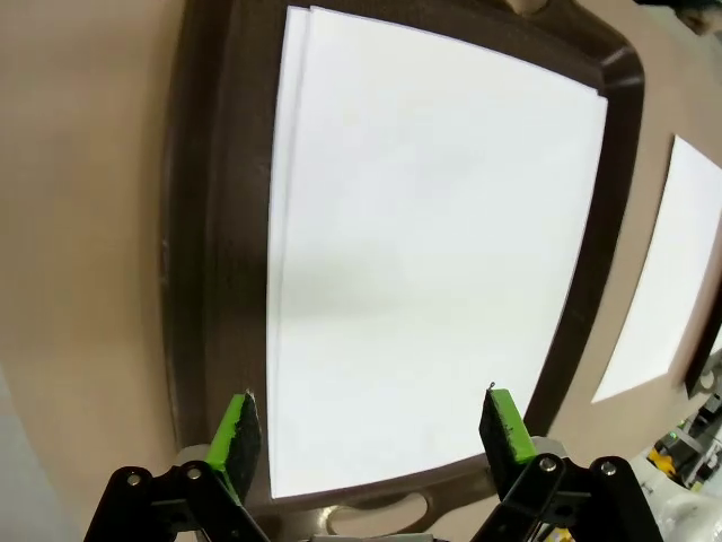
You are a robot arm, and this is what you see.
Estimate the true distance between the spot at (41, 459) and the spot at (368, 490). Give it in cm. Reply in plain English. Estimated: 23.9 centimeters.
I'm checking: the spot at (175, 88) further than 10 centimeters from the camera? Yes.
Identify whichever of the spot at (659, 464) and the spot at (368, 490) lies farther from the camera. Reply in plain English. My answer is the spot at (659, 464).
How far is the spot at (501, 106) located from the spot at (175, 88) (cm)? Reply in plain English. Roughly 17.2 centimeters in a straight line.
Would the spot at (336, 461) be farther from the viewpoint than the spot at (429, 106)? Yes.
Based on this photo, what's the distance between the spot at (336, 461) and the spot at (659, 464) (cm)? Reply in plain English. Estimated: 272.0 centimeters.
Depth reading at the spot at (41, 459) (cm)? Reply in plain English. It's roughly 18.3 centimeters from the lens.
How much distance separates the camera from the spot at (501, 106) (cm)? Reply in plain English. Maybe 21.0 centimeters.
